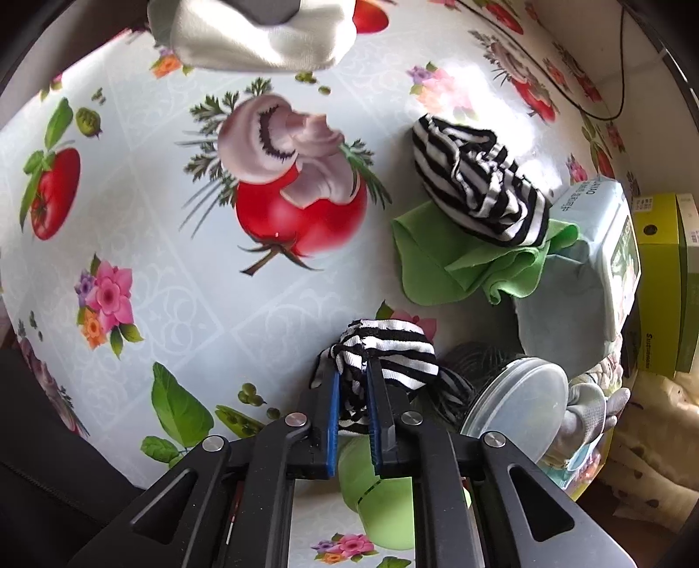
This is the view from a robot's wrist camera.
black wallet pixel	Black wallet not found.
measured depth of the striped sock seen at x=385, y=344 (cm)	12.2
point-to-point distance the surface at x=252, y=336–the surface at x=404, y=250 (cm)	8.8
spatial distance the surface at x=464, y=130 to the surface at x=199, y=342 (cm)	19.8
